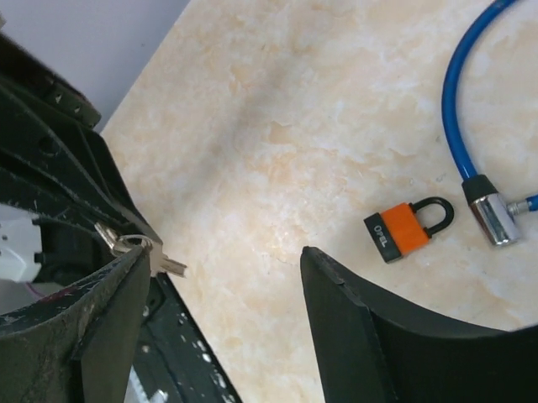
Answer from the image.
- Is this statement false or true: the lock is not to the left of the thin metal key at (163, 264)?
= true
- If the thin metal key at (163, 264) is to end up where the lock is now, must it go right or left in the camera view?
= right
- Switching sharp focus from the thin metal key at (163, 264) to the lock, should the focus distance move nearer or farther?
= farther
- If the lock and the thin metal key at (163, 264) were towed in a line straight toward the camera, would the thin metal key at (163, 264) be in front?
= yes
